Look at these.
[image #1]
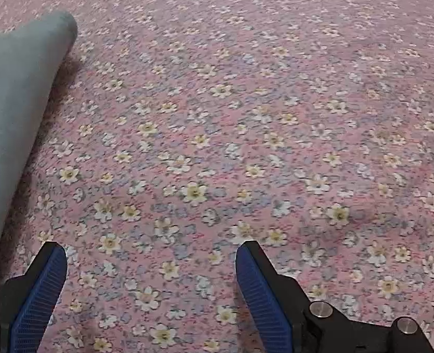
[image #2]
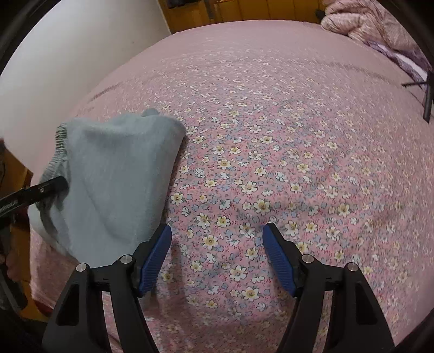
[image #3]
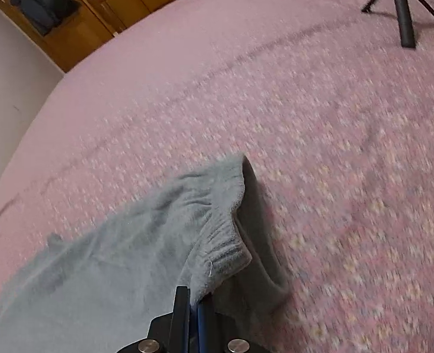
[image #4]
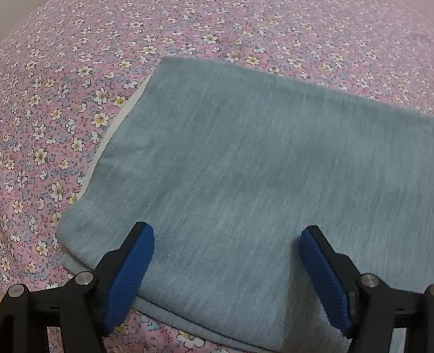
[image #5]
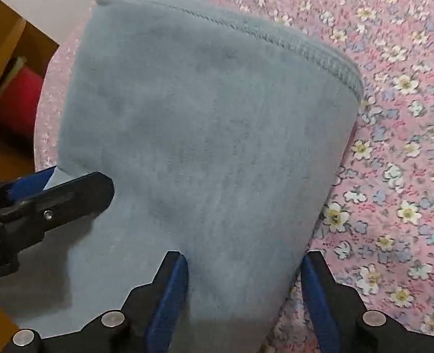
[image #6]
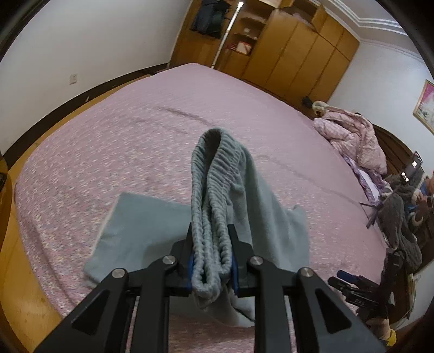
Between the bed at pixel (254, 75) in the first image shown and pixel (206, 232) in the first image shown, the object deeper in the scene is the bed at pixel (254, 75) in the first image shown.
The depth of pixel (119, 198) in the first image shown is 14.9 cm.
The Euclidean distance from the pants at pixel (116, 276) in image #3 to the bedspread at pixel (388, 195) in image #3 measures 25.4 cm.
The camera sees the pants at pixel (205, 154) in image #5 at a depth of 10.9 cm.
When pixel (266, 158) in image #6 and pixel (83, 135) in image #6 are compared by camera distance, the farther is pixel (266, 158) in image #6.
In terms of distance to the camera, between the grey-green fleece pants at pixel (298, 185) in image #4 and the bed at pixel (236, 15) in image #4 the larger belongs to the bed.
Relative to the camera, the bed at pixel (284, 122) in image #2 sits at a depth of 14.5 cm.
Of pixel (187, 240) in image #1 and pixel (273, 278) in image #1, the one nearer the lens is pixel (273, 278) in image #1.
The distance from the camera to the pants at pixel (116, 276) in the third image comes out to 22.9 cm.
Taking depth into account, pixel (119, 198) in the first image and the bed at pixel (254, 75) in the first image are 10.7 cm apart.
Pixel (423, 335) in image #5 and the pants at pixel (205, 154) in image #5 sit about 8.8 cm from each other.
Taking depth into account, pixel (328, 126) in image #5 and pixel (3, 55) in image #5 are 108.7 cm apart.
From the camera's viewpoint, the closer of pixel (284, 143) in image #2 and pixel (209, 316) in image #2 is pixel (209, 316) in image #2.
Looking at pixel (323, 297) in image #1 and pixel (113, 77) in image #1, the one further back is pixel (113, 77) in image #1.
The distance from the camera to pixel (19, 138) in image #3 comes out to 211.0 cm.
